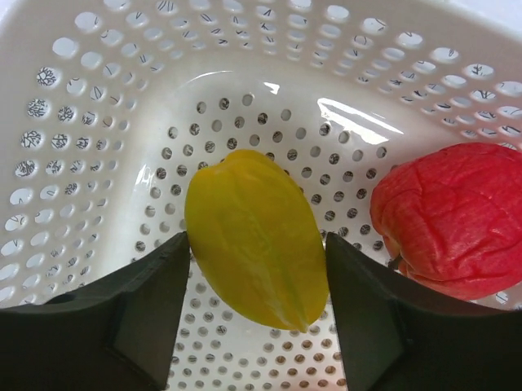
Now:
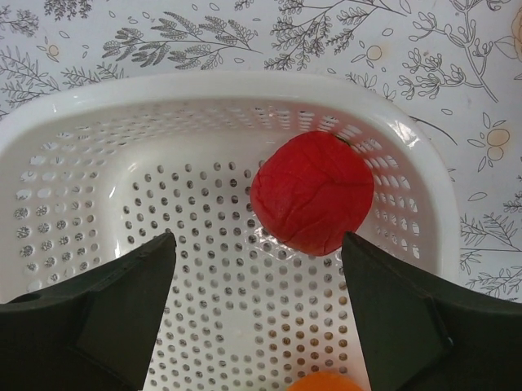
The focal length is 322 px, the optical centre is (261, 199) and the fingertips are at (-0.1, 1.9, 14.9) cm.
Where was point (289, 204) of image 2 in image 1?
[478, 242]
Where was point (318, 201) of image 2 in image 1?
[515, 253]
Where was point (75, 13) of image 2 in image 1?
out of view
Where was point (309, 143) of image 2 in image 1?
[518, 167]
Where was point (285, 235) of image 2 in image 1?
[447, 276]
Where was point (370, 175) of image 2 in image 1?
out of view
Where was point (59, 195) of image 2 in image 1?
[92, 97]
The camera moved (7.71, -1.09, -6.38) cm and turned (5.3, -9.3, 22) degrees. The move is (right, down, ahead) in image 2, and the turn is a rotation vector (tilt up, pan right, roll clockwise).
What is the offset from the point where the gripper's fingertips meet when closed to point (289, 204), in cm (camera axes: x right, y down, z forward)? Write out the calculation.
In image 1: (478, 242)
Lens distortion: small
Corrected for the turn = (478, 242) rotated by (-5.3, 9.3, -22) degrees = (571, 172)
Disparity in x = 571 - 289 = 282 px
Pixels from centre = 571 - 261 = 310 px
Depth = (focal length * move right - pixels from centre * move ahead) / disparity = (322 * 7.71 - 310 * (-6.38)) / 282 = (2482.62 - (-1977.8)) / 282 = 4460.42 / 282 = 15.8 cm
Right of the camera = (x - centre x) * depth / focal length = (289 - 261) * 15.8 / 322 = 1.4 cm
Down from the camera = (y - centre y) * depth / focal length = (204 - 199) * 15.8 / 322 = 0.2 cm
Offset = (right, down, depth) - fingertips = (1.4, 0.2, 15.8) - (-0.1, 1.9, 14.9) = (1.5, -1.7, 0.9) cm
Between the fingers? no
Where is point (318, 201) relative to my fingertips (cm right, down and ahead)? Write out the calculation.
In image 1: (515, 253)
Lens distortion: small
Corrected for the turn = (515, 253) rotated by (-5.3, 9.3, -22) degrees = (623, 167)
Disparity in x = 623 - 318 = 305 px
Pixels from centre = 623 - 261 = 362 px
Depth = (focal length * move right - pixels from centre * move ahead) / disparity = (322 * 7.71 - 362 * (-6.38)) / 305 = (2482.62 - (-2309.56)) / 305 = 4792.18 / 305 = 15.7 cm
Right of the camera = (x - centre x) * depth / focal length = (318 - 261) * 15.7 / 322 = 2.8 cm
Down from the camera = (y - centre y) * depth / focal length = (201 - 199) * 15.7 / 322 = 0.1 cm
Offset = (right, down, depth) - fingertips = (2.8, 0.1, 15.7) - (-0.1, 1.9, 14.9) = (2.9, -1.8, 0.8) cm
Between the fingers? no
